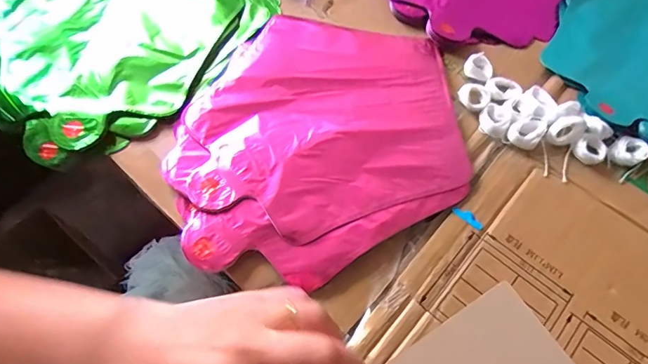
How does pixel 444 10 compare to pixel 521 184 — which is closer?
pixel 521 184

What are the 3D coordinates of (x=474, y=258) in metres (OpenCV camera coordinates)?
(0.116, 0.059, 0.315)

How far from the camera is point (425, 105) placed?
373 mm

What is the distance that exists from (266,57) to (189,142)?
0.113m

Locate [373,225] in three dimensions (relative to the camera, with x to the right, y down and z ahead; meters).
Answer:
(0.038, 0.034, 0.319)

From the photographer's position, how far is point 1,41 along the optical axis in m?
0.411

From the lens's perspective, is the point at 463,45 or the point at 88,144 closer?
the point at 88,144

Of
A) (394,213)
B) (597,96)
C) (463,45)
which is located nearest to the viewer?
(394,213)

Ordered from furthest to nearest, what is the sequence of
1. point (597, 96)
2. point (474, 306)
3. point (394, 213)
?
point (597, 96) > point (394, 213) > point (474, 306)

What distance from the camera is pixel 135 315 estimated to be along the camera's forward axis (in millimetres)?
226

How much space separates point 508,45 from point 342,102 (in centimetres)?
19.2

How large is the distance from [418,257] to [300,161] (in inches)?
4.74

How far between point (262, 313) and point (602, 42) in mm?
433

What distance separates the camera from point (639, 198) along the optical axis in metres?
0.338

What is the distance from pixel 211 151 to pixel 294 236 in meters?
0.103

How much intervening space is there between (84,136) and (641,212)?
1.512 ft

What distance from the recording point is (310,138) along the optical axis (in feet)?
1.145

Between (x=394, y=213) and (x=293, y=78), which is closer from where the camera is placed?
(x=394, y=213)

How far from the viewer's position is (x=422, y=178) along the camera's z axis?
1.109 feet

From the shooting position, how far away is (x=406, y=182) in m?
0.338

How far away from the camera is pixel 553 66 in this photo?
16.03 inches

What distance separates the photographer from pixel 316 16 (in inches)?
17.14

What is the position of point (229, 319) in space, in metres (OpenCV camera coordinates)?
(-0.050, 0.074, 0.220)
